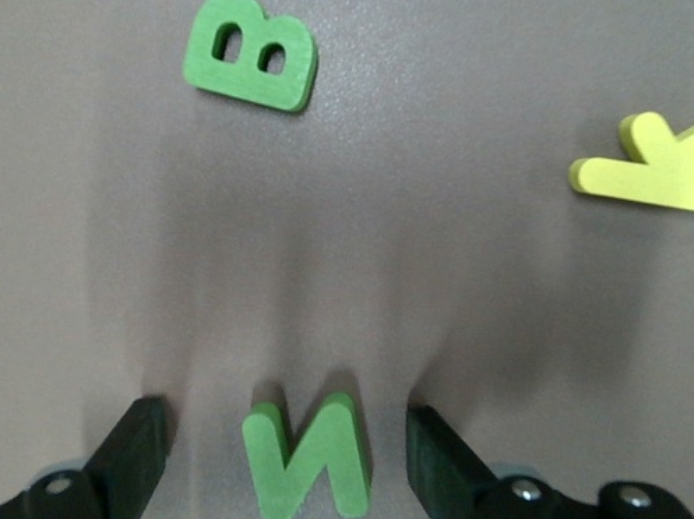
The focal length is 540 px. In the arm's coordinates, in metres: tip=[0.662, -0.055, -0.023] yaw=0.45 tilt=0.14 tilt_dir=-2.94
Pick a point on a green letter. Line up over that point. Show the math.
Green letter: at (285, 479)
Where the gripper would land: (288, 413)
Offset right in the image ≈ 0.004 m
Offset up in the image ≈ -0.006 m
Image right, in the arm's axes = (cos(yaw), sin(yaw)) = (cos(0.45), sin(0.45)) = (0.900, 0.435)
Image up, in the arm's axes = (-sin(yaw), cos(yaw)) = (-0.435, 0.900)
Move = offset right × image right + offset up × image up = 0.004 × (0.900, 0.435) + (-0.006) × (-0.435, 0.900) = (0.006, -0.004) m
Target = tip + move = (0.662, -0.055) + (0.006, -0.004) = (0.668, -0.059) m
Distance to move = √(0.006² + (-0.004)²) = 0.007 m
Already lined up (within 0.02 m)? 0.007 < 0.02, so yes
